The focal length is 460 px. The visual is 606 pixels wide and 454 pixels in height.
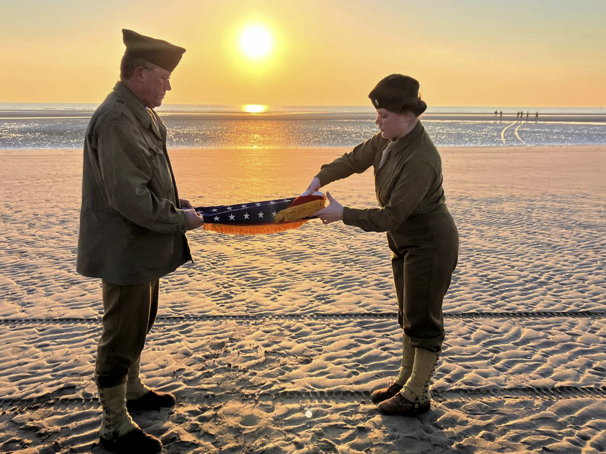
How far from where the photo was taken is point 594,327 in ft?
16.7

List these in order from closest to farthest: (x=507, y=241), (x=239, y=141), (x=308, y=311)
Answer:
(x=308, y=311)
(x=507, y=241)
(x=239, y=141)

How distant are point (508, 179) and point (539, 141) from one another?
2269 centimetres

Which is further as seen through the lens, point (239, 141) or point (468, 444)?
point (239, 141)

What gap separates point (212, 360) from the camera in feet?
14.1

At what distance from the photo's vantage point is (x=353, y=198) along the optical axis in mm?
12080

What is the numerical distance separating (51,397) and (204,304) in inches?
84.3

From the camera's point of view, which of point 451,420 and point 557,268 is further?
point 557,268

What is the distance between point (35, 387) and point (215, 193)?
880cm

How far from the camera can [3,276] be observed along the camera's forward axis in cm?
631

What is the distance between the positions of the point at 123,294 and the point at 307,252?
5.11m

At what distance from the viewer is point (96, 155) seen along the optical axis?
2.78 meters

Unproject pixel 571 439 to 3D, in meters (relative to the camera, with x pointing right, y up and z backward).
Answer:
(1.91, -1.51, -3.34)

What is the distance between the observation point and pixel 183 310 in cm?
537

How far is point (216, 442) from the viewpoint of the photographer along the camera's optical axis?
3231 mm

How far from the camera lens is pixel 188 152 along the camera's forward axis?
24371 mm

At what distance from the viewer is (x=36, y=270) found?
6585 millimetres

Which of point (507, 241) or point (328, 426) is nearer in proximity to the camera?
point (328, 426)

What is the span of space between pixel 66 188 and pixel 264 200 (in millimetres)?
6323

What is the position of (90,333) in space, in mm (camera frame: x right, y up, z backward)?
(-2225, -1121, -4702)

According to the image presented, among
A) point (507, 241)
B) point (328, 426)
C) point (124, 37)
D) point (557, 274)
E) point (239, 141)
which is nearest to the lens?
point (124, 37)

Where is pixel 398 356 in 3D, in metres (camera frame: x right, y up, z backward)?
(0.91, -1.24, -4.44)

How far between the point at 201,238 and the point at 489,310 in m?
5.33
